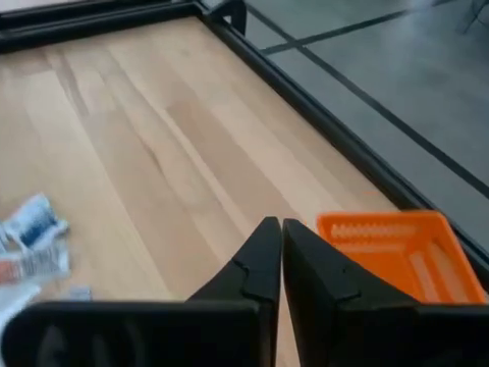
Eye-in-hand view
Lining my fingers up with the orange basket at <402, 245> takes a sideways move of 0.13 m to the right.
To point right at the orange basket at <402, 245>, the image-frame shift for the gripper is down.
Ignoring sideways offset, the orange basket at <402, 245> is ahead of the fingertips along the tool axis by 0.16 m.
